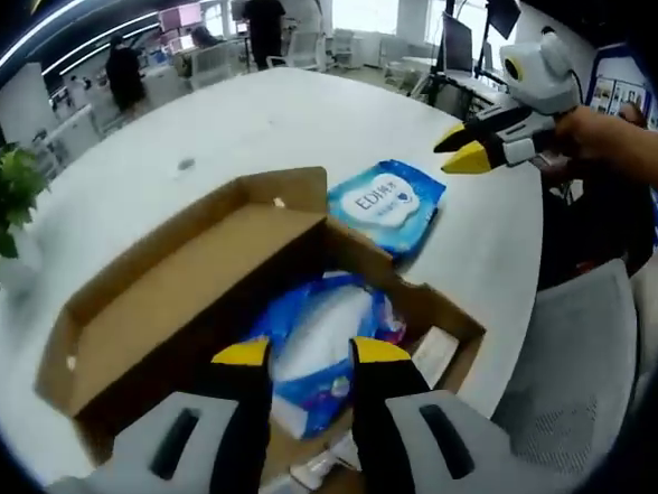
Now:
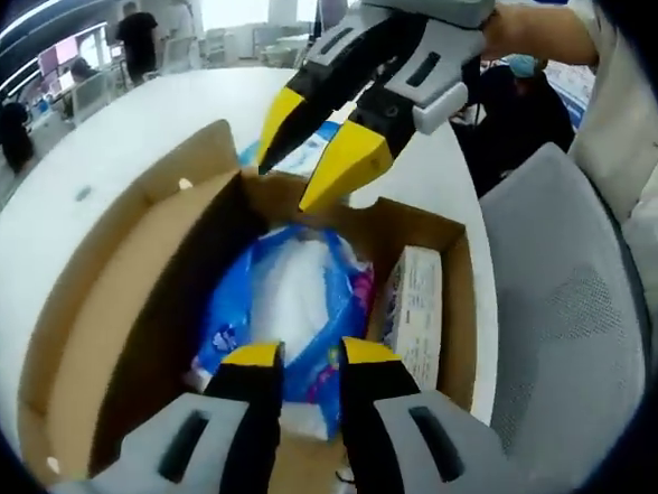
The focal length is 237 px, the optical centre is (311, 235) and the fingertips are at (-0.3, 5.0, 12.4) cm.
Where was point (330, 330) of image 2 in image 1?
[343, 366]
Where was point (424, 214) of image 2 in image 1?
[457, 309]
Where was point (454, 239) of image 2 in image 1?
[473, 337]
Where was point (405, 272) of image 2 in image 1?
[422, 345]
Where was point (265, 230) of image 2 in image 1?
[333, 267]
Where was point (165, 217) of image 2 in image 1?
[255, 227]
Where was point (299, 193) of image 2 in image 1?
[368, 254]
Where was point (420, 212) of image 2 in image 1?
[454, 306]
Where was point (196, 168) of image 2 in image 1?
[291, 197]
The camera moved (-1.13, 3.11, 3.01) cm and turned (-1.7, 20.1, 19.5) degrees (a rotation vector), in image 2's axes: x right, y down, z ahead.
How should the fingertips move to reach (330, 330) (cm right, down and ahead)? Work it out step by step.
Match in image 1: (343, 366)
Lens distortion: too large to triangulate
Depth by eye ≈ 12.4 cm
Right of the camera ≈ 1.0 cm
Down from the camera ≈ 5.3 cm
From the fingertips = (right, down, depth) - fingertips = (1.0, 5.3, 12.4) - (-0.3, 5.0, 12.4) = (1.3, 0.3, 0.0) cm
Would closing now pinch that exact spot? yes
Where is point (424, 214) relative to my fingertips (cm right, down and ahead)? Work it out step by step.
Match in image 1: (457, 309)
Lens distortion: too large to triangulate
Depth by eye ≈ 13.0 cm
Right of the camera ≈ 6.7 cm
Down from the camera ≈ -1.3 cm
From the fingertips = (right, down, depth) - fingertips = (6.7, -1.3, 13.0) - (-0.3, 5.0, 12.4) = (7.0, -6.3, 0.6) cm
Would closing now pinch that exact spot? no
